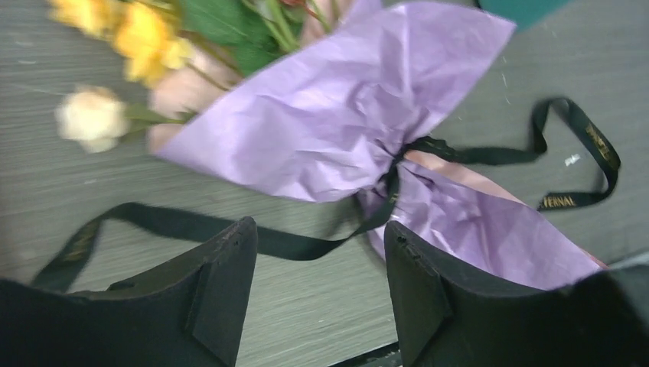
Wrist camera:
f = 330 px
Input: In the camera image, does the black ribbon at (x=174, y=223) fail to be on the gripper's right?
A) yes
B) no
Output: A) yes
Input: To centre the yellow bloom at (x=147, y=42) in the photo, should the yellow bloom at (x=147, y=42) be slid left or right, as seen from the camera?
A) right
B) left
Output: A) right
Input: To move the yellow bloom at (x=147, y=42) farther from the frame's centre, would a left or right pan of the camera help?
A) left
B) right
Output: B) right
